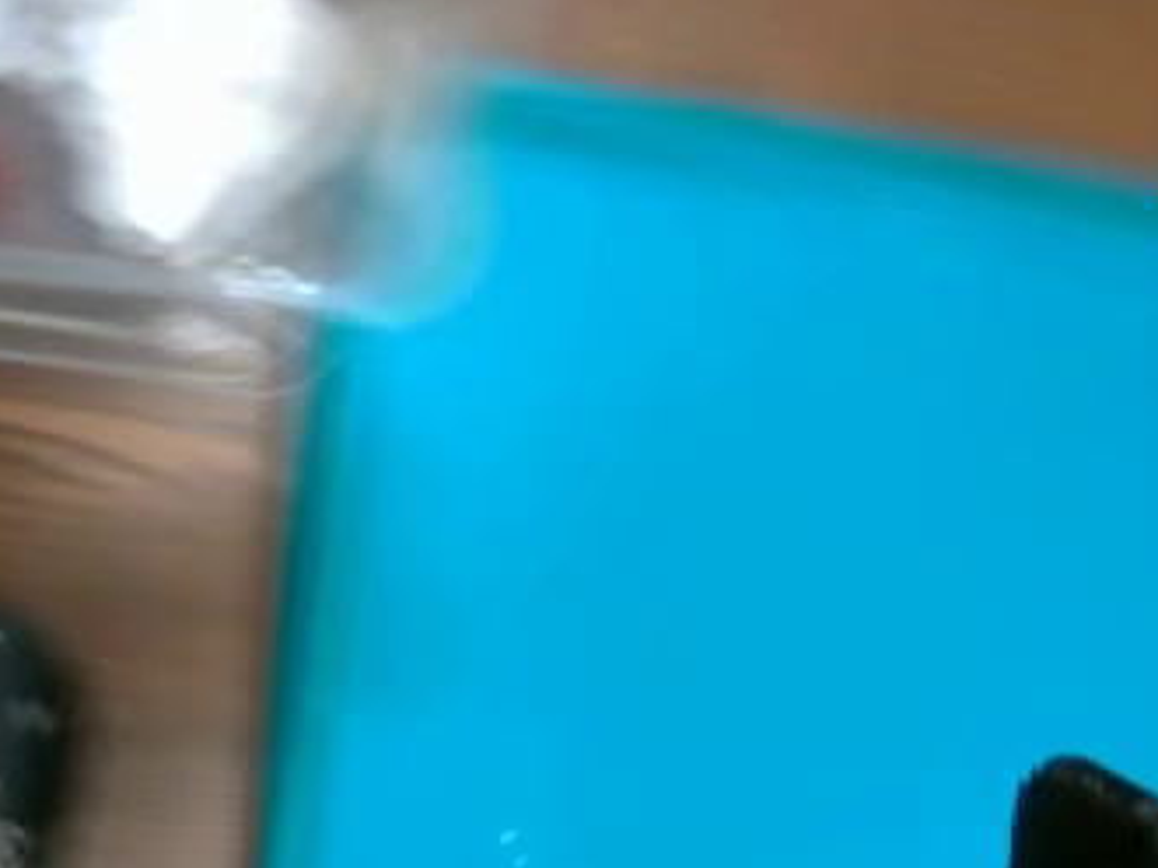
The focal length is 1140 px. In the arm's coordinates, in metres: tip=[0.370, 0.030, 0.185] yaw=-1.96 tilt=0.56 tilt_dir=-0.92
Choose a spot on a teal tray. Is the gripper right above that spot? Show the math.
Teal tray: pixel (911, 463)
Where the gripper would land: (231, 545)
Error right in the image ≈ 0.196 m
Error up in the image ≈ 0.020 m
Image right, in the arm's axes = (cos(yaw), sin(yaw)) = (cos(-1.96), sin(-1.96)) = (-0.379, -0.925)
Image up, in the arm's axes = (-sin(yaw), cos(yaw)) = (0.925, -0.379)
Move = error right × image right + error up × image up = 0.196 × (-0.379, -0.925) + 0.020 × (0.925, -0.379) = (-0.056, -0.189) m
Goal = tip + move = (0.370, 0.030) + (-0.056, -0.189) = (0.314, -0.159) m
Length of the move = √((-0.056)² + (-0.189)²) = 0.197 m
Lined up (within 0.02 m)? 0.197 ≥ 0.02, so no
